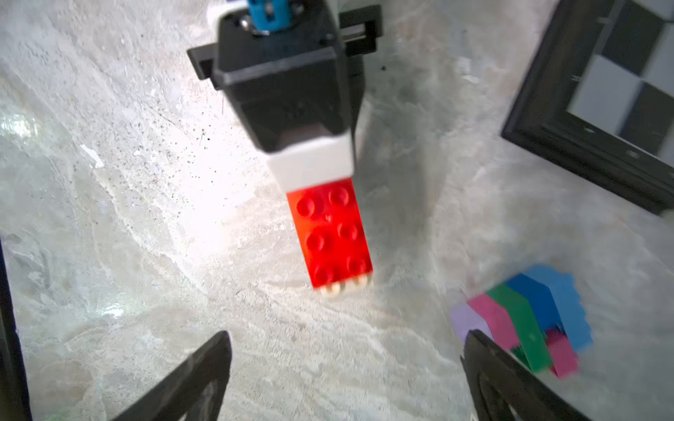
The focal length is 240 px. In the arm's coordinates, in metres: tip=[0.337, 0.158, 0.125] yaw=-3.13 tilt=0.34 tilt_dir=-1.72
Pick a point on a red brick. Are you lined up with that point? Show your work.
Red brick: at (334, 237)
Spot straight below the gripper: (340, 287)
Error right in the image ≈ -0.004 m
Error up in the image ≈ 0.028 m
Image right, in the arm's axes = (cos(yaw), sin(yaw)) = (cos(-3.13), sin(-3.13)) = (-1.000, -0.012)
Image up, in the arm's axes = (-sin(yaw), cos(yaw)) = (0.012, -1.000)
Move = error right × image right + error up × image up = -0.004 × (-1.000, -0.012) + 0.028 × (0.012, -1.000) = (0.004, -0.028) m
Goal = tip + move = (0.337, 0.158) + (0.004, -0.028) = (0.341, 0.130) m
Length of the move = √(0.004² + (-0.028)²) = 0.028 m
Lined up (within 0.02 m)? 0.028 ≥ 0.02, so no
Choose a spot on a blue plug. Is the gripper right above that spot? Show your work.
Blue plug: at (268, 15)
Spot straight below the gripper: (340, 287)
Error right in the image ≈ -0.024 m
Error up in the image ≈ 0.103 m
Image right, in the arm's axes = (cos(yaw), sin(yaw)) = (cos(-3.13), sin(-3.13)) = (-1.000, -0.012)
Image up, in the arm's axes = (-sin(yaw), cos(yaw)) = (0.012, -1.000)
Move = error right × image right + error up × image up = -0.024 × (-1.000, -0.012) + 0.103 × (0.012, -1.000) = (0.025, -0.103) m
Goal = tip + move = (0.337, 0.158) + (0.025, -0.103) = (0.362, 0.055) m
Length of the move = √(0.025² + (-0.103)²) = 0.106 m
Lined up (within 0.02 m)? 0.106 ≥ 0.02, so no
